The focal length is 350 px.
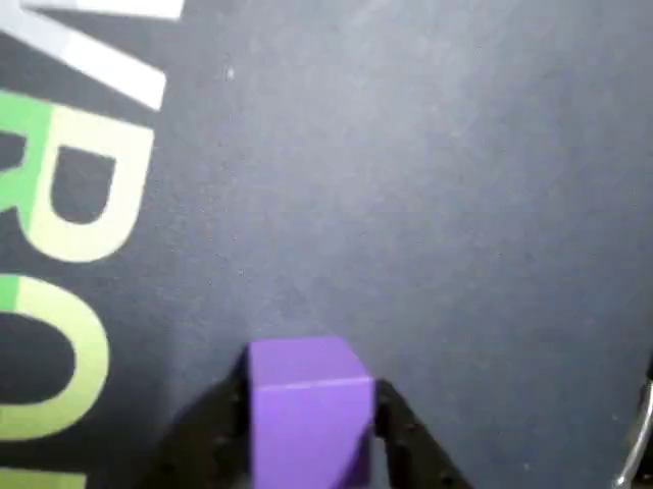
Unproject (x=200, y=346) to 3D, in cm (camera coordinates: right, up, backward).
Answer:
(-4.1, -3.2, -11.7)

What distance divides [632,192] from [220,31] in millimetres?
188

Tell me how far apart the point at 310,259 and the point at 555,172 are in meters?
0.11

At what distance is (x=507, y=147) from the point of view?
0.14 m

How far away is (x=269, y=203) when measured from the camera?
0.12 meters

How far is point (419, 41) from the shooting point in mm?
123

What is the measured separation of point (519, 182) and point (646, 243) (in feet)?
0.29

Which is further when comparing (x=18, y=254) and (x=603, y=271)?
(x=603, y=271)

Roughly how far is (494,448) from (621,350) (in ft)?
0.27

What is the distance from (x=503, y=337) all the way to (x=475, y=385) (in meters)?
0.02

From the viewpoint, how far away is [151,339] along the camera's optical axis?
4.41 inches

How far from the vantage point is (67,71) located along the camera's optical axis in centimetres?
9.5

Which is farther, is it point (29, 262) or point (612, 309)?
point (612, 309)

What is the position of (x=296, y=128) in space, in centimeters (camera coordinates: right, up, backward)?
(-0.9, 3.9, -11.6)

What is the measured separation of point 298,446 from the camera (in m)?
0.09

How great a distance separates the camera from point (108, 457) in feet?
0.38

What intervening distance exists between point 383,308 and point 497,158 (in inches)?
2.88

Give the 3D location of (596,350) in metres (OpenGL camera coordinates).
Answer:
(0.131, -0.049, -0.170)

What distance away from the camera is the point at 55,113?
0.10m

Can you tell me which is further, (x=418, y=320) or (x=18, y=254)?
(x=418, y=320)

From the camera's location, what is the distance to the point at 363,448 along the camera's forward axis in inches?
3.92
